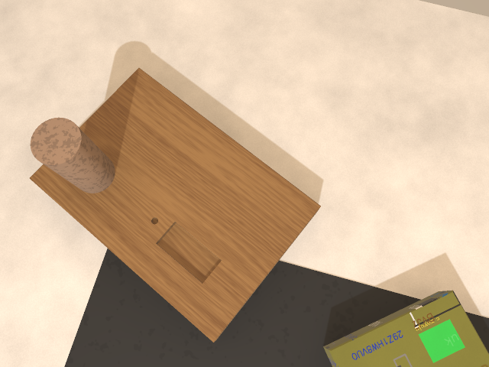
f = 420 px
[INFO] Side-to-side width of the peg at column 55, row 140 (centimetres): 3
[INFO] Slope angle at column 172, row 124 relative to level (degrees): 0
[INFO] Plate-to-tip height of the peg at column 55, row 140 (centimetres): 6
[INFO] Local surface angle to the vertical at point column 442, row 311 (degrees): 90
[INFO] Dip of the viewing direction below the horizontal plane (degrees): 74
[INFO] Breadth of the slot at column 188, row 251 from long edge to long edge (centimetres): 2
